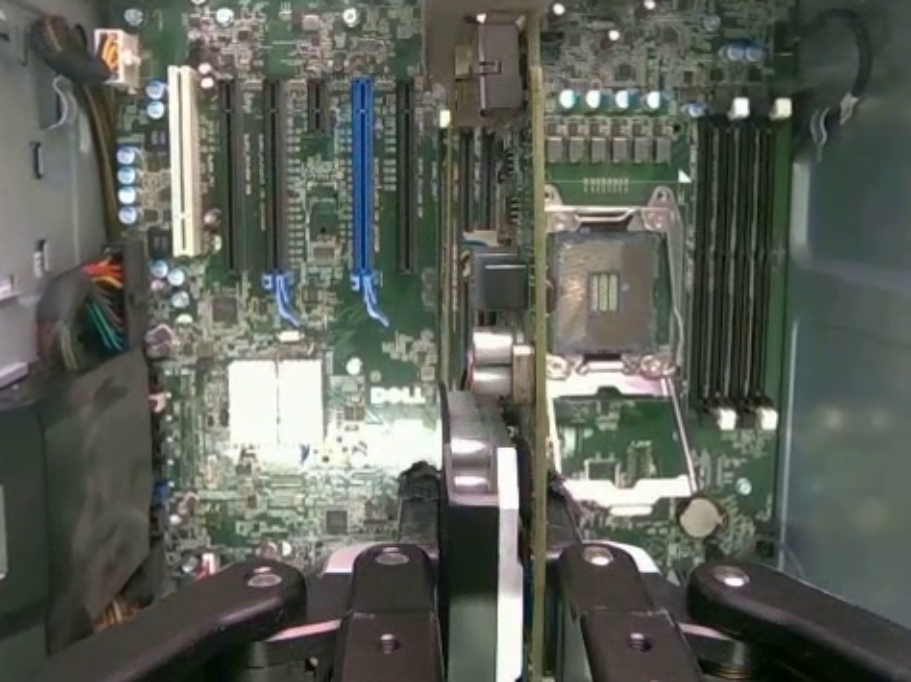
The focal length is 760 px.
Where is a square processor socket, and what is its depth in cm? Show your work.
Position in the image: (604, 273)
Endpoints: (607, 233), (607, 352)
Size in the image = 352 - 233 = 119 px
Actual size: about 5.8 cm
Distance from the camera = focal length * actual size / size in the image = 760 * 5.8 / 119 = 37.0 cm
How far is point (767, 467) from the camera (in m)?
0.378
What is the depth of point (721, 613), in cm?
9.4
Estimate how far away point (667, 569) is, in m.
0.382
